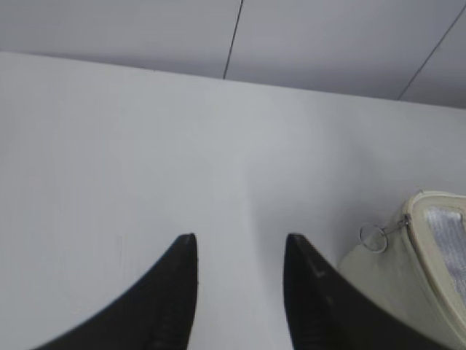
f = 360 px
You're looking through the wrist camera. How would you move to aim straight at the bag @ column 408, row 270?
About 14.5 cm to the right and 11.9 cm down.

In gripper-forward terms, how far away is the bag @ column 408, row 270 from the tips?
About 15.6 cm.

